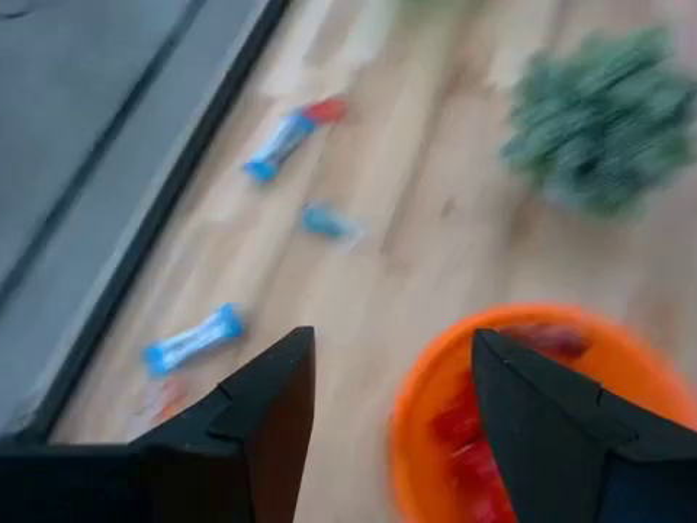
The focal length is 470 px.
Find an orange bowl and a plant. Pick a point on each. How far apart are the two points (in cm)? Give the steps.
Orange bowl: at (617, 362), depth ≈ 27.5 cm
Plant: at (604, 114), depth ≈ 33.0 cm
Gap in the image plane ≈ 16.6 cm
Depth gap = 33.0 - 27.5 = 5.5 cm
Total distance = √(gap in the image plane² + depth gap²) = √(16.6² + 5.5²) = 17.5 cm
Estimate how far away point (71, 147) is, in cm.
174.1
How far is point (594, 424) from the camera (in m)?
0.064
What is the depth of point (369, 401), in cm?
40.1
